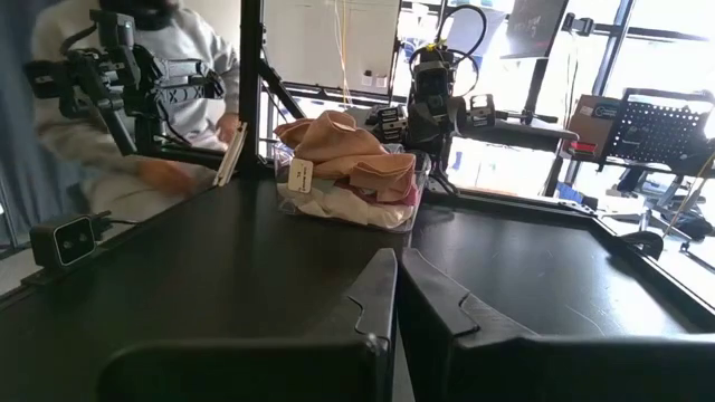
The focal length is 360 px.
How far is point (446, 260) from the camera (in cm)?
51.9
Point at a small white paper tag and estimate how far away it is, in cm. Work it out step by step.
Pixel: (302, 166)
Opposite edges: (299, 191), (301, 160)
Apparent span = √((301 − 299)² + (191 − 160)²) = 31 px
True span ≈ 4.9 cm
Depth = focal length × true span / apparent span = 360 × 4.9 / 31 = 56.9 cm
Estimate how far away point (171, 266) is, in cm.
41.9
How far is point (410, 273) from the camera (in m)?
0.087
